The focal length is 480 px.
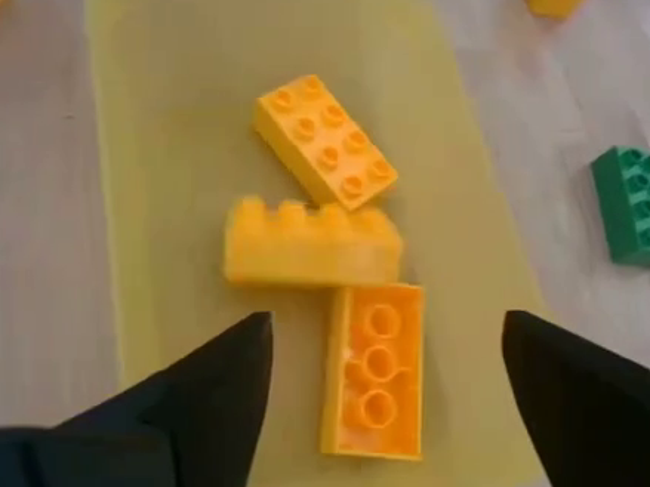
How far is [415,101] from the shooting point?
0.25 meters

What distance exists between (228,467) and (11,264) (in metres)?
0.14

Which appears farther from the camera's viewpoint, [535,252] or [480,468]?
[535,252]

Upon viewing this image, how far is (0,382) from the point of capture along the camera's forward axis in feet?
0.52

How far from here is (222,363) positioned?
0.256 ft

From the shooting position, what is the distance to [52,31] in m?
0.21

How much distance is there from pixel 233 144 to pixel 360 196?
0.207 ft

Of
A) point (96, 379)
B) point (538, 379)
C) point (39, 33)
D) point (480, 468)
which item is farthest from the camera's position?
point (39, 33)

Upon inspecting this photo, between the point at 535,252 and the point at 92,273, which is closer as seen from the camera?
the point at 92,273

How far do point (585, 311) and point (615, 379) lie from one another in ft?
0.60

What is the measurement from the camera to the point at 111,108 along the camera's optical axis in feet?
0.67

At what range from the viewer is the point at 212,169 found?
0.21 meters

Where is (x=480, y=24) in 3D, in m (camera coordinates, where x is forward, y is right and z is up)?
(0.290, 0.096, 0.135)

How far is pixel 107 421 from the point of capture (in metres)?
0.06

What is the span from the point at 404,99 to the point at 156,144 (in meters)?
0.13

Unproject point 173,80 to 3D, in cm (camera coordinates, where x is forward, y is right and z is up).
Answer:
(21.8, -6.8, 7.4)

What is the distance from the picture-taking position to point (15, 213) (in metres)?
0.18

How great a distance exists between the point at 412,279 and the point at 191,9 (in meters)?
0.17

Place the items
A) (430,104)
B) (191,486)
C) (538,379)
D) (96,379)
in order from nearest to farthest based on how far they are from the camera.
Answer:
(191,486)
(538,379)
(96,379)
(430,104)

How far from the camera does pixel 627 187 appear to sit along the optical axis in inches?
9.66

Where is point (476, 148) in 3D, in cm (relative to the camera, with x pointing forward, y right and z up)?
(25.1, 8.0, 5.0)

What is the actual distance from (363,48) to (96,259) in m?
0.17

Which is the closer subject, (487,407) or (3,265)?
(3,265)
